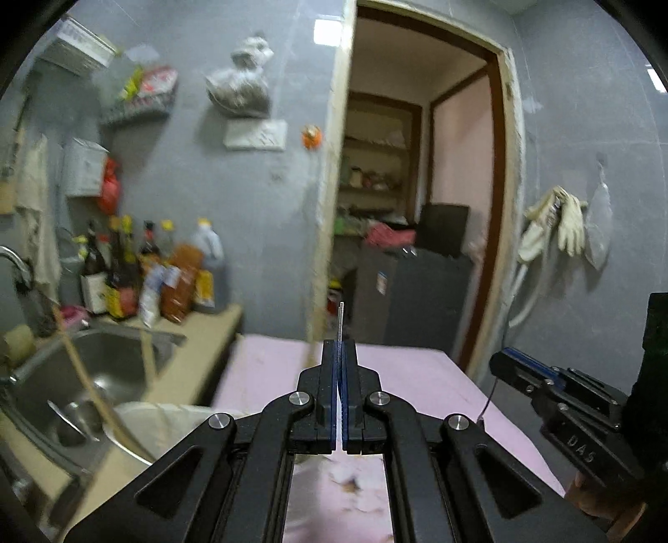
Which has more distance from the camera: the open doorway at [418, 188] or the surface at [413, 269]?
open doorway at [418, 188]
I'm trying to tell which is farther from the camera, the dark cabinet at [418, 293] or the round white-rimmed container at [138, 422].
dark cabinet
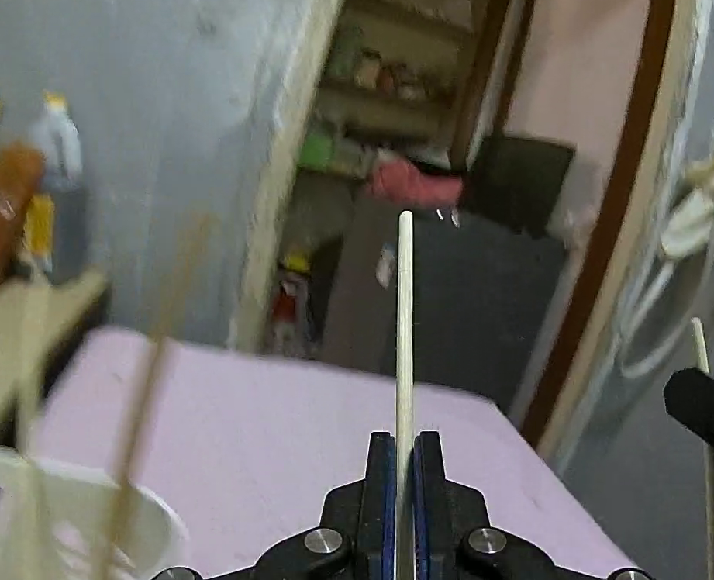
Which has more distance from the camera: the smooth pink table at [256, 416] or the white plastic holder at [32, 547]?
smooth pink table
I'm trying to tell which is farther from the camera, the surface at [413, 98] or the surface at [285, 391].
surface at [413, 98]
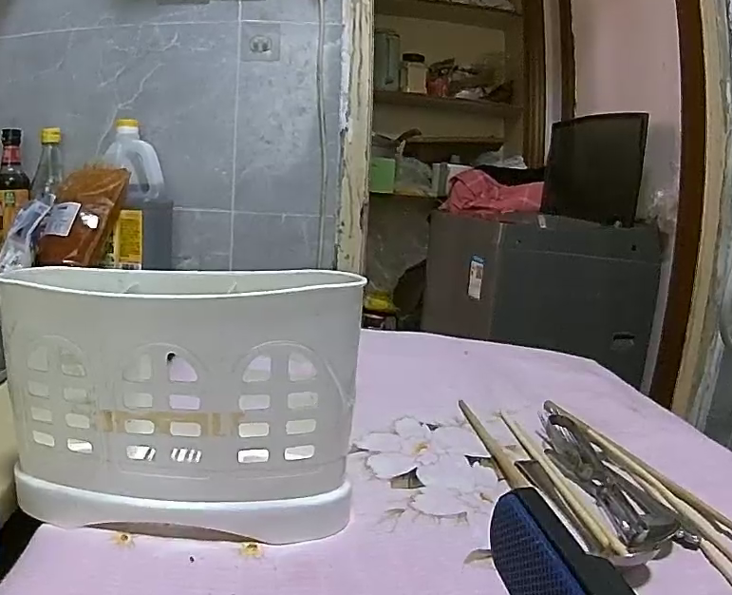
Which has more distance from the camera: the white slotted utensil holder at [181, 393] or the surface at [613, 30]?
surface at [613, 30]
I'm trying to tell which is farther from the camera, the surface at [47, 478] or the surface at [397, 158].
surface at [397, 158]
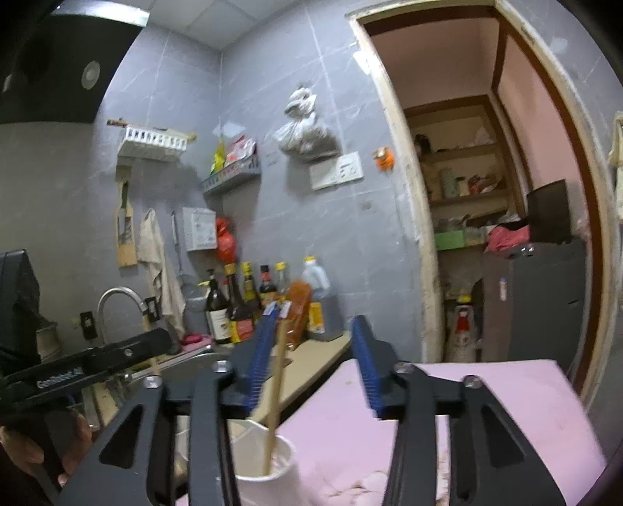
Which has more distance from the camera: the bottle at [219, 307] or the surface at [241, 359]?
bottle at [219, 307]
I'm trying to tell which is farther from the camera, the surface at [389, 262] or the surface at [309, 229].
surface at [309, 229]
